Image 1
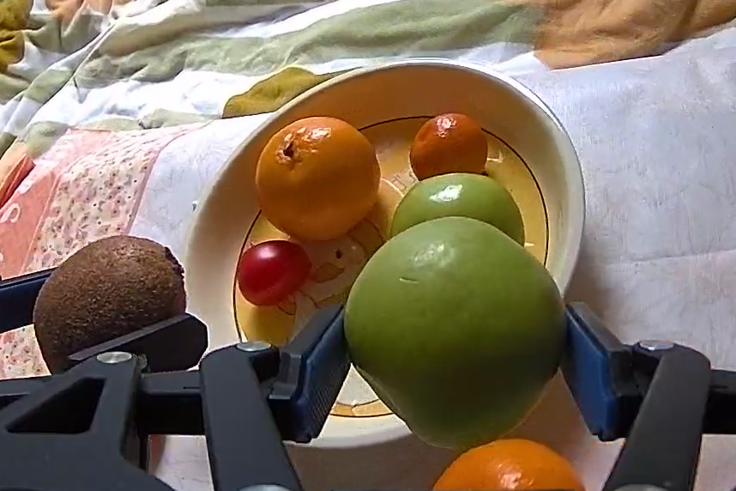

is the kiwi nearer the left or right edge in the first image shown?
left
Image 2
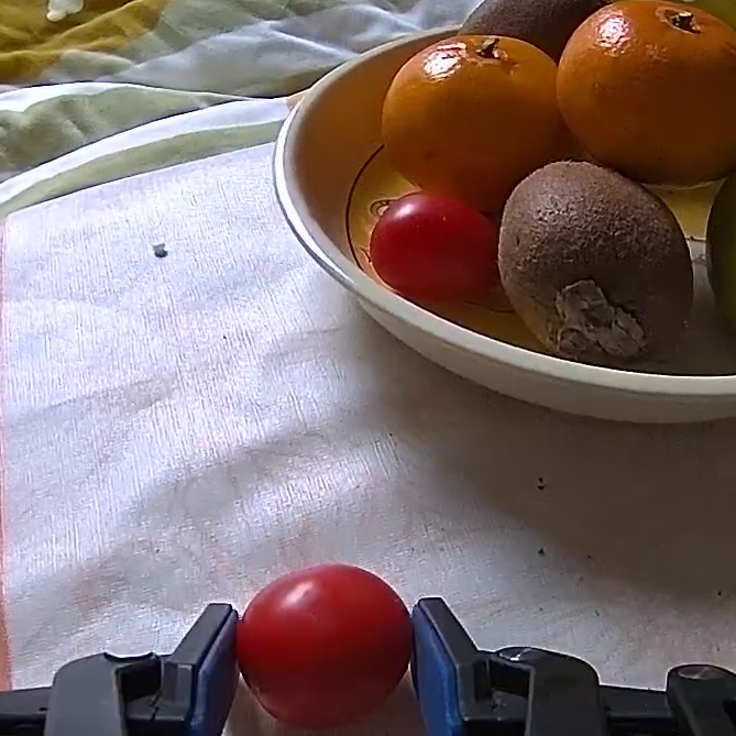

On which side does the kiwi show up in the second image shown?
right
